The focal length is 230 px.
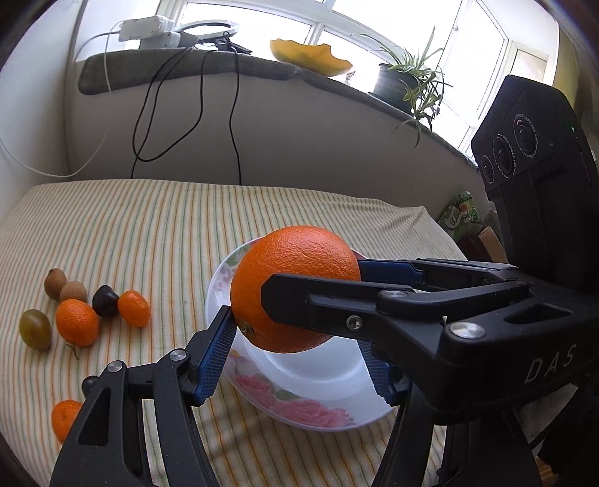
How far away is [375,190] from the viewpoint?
59.2cm

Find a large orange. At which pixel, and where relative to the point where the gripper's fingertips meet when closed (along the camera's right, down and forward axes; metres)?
(299, 253), offset (0.002, -0.033, -0.032)

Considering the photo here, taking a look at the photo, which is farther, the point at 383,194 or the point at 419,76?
the point at 383,194

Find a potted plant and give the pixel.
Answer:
(404, 81)

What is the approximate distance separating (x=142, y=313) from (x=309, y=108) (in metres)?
0.433

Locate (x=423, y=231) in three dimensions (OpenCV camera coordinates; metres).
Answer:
(0.251, -0.034, 0.403)

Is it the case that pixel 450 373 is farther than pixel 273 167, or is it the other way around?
pixel 273 167

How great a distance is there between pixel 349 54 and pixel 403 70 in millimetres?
803

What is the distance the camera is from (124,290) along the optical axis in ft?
0.508

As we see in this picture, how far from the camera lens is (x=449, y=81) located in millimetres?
1062

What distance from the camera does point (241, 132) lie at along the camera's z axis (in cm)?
38.8

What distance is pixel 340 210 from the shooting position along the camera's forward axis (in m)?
0.353

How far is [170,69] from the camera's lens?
0.840 ft

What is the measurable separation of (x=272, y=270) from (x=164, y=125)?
38.5 centimetres

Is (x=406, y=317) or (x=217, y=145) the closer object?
(x=406, y=317)

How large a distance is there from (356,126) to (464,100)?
5.573 ft

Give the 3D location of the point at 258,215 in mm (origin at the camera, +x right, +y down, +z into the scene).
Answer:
(-45, -42, 283)

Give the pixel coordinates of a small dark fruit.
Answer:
(90,384)

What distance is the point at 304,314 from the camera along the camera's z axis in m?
0.074

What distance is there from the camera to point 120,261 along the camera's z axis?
171mm
